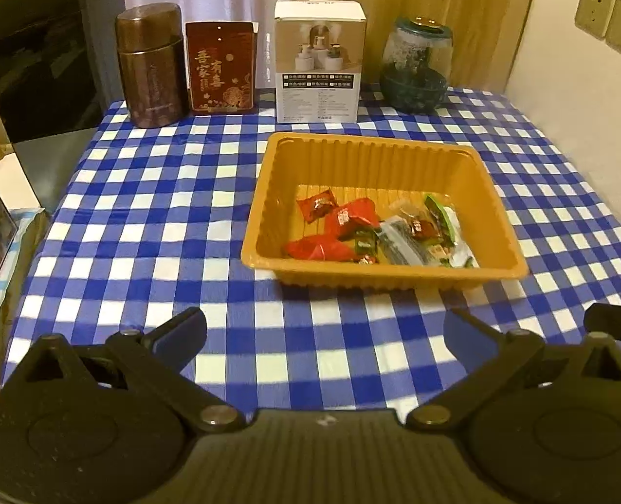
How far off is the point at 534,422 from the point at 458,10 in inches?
29.49

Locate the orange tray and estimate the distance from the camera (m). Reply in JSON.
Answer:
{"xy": [384, 272], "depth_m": 0.307}

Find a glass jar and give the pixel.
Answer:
(413, 63)

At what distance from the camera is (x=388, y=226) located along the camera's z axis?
39.9 cm

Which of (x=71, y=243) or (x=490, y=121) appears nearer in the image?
(x=71, y=243)

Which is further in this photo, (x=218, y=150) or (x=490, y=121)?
(x=490, y=121)

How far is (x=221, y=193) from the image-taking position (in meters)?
0.453

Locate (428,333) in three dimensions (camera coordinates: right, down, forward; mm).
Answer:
(115, 82, 339)

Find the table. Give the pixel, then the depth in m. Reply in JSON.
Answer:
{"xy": [151, 226], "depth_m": 0.409}

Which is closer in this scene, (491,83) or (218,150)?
(218,150)

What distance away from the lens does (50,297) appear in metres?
0.330

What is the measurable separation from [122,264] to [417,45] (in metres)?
0.536

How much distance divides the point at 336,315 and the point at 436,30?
486 millimetres

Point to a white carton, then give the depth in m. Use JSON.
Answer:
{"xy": [319, 61], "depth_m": 0.485}

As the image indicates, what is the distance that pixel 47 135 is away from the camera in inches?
27.18

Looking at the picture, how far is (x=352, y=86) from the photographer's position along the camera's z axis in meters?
0.523

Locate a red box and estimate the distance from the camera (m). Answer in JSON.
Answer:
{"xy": [221, 68], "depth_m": 0.510}

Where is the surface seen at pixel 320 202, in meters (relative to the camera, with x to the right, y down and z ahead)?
(0.012, -0.059, 0.428)

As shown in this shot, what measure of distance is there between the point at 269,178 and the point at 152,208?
16.4 centimetres

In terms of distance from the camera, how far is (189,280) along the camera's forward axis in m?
0.366

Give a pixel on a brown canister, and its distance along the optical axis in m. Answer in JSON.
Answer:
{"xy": [153, 65], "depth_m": 0.469}

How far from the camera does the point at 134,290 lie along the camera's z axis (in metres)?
0.351

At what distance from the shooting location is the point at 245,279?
37.4 cm
